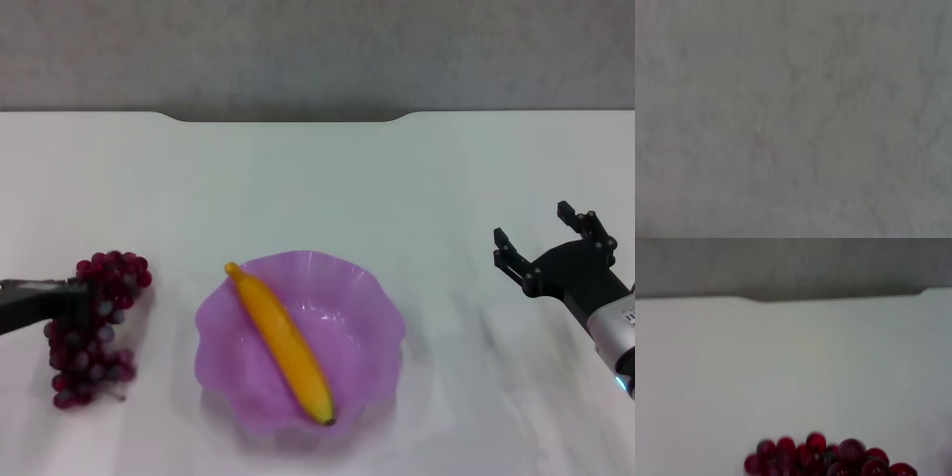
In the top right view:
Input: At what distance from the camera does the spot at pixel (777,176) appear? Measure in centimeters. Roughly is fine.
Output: 59 centimeters.
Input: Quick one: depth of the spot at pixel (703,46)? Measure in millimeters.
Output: 592 millimeters.
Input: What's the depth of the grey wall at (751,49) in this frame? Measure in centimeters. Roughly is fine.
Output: 58 centimeters.
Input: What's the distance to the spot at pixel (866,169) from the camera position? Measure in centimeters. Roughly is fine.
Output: 57 centimeters.
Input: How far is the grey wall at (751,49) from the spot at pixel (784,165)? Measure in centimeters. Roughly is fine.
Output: 11 centimeters.
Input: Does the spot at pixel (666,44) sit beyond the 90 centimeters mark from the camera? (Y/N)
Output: N.
